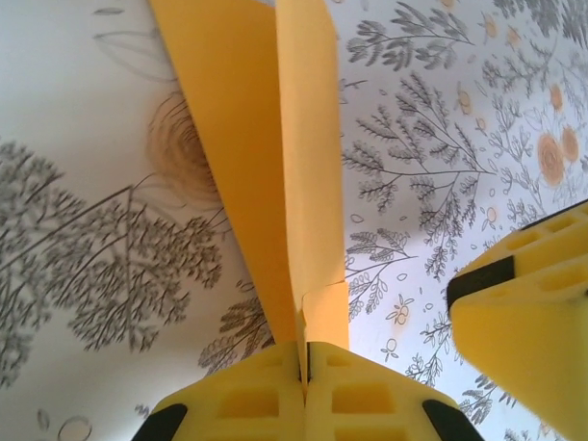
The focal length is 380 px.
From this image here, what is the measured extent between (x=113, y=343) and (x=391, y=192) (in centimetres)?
12.8

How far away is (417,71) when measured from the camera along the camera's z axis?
0.194 metres

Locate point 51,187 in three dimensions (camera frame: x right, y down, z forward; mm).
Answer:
(-66, -9, 102)

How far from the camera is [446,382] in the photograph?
0.181 metres

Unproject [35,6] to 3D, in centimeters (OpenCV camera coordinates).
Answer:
(-7.2, -5.9, 10.4)

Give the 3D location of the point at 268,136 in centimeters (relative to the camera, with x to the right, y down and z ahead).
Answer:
(-0.9, -3.1, 13.7)

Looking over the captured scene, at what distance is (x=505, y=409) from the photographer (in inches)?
8.14

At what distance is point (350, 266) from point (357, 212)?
0.023m

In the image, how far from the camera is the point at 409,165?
183 millimetres

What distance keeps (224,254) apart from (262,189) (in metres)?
0.027

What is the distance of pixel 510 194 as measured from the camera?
23.3cm

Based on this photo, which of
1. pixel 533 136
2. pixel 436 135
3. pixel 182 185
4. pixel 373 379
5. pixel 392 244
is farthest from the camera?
pixel 533 136

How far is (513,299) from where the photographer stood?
3.37 inches

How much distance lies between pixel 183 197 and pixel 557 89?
1.023 ft

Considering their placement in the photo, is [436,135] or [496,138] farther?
[496,138]

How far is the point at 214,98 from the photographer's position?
12.8 cm

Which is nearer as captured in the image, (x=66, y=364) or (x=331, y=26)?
(x=66, y=364)

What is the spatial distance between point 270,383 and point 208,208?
0.070 metres

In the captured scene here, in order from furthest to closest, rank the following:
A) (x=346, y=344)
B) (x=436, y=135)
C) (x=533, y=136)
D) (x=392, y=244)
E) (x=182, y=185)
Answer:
(x=533, y=136) → (x=436, y=135) → (x=392, y=244) → (x=346, y=344) → (x=182, y=185)

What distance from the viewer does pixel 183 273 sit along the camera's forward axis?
11.8 cm

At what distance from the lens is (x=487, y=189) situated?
8.63 inches

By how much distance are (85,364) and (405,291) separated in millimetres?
130

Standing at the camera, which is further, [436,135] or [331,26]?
[436,135]
